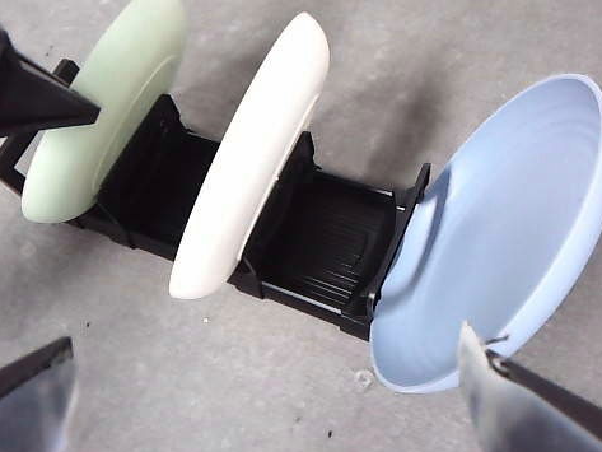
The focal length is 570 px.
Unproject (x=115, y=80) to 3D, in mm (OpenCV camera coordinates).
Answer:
(-114, -89, 350)

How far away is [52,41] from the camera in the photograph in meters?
0.621

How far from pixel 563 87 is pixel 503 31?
212 millimetres

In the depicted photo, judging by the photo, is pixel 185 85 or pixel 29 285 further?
pixel 185 85

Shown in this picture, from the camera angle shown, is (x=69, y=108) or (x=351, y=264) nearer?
(x=69, y=108)

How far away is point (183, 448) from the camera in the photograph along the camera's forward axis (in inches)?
15.78

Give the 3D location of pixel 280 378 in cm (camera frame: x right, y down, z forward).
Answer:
(-1.5, 11.1, 41.2)

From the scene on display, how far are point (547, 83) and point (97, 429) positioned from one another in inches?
15.01

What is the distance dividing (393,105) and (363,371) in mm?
230

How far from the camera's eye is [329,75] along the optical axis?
1.737 ft

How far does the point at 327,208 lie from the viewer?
1.516ft

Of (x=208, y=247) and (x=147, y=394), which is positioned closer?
(x=208, y=247)

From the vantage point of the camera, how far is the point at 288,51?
301 mm

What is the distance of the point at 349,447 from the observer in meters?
0.384

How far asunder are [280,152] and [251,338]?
0.178m

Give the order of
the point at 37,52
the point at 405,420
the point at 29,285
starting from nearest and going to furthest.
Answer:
the point at 405,420 → the point at 29,285 → the point at 37,52

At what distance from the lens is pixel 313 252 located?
44.6 cm

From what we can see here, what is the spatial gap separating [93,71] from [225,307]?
0.654ft

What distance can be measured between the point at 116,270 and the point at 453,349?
29.0cm

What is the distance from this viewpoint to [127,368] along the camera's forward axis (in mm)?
436

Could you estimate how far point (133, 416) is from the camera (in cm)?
41.7

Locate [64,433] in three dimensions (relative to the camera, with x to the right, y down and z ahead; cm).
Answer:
(-17.8, 15.6, 42.1)

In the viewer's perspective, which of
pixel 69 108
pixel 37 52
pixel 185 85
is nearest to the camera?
pixel 69 108
